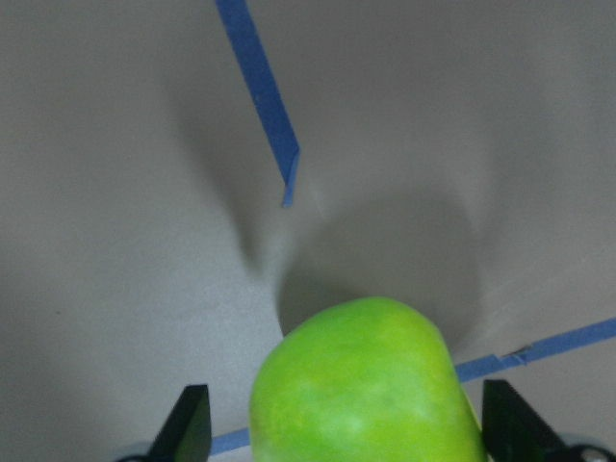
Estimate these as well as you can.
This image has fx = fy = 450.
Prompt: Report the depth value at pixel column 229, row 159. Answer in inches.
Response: About 6.5 inches.

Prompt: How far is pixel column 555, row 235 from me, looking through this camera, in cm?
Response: About 17.5 centimetres.

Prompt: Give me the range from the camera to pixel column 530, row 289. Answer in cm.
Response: About 18.3 centimetres.

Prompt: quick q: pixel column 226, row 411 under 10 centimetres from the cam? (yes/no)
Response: No.

